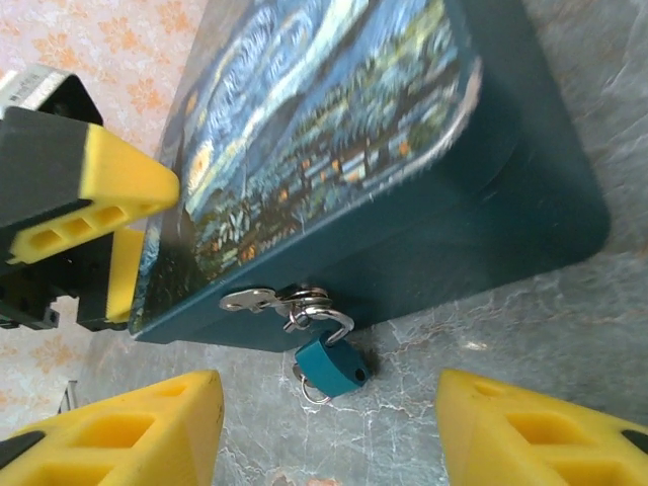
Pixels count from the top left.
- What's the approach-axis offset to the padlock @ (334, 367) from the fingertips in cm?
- approximately 4.2 centimeters
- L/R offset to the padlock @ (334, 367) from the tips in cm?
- right 0.2 centimeters
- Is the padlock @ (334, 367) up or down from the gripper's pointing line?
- down
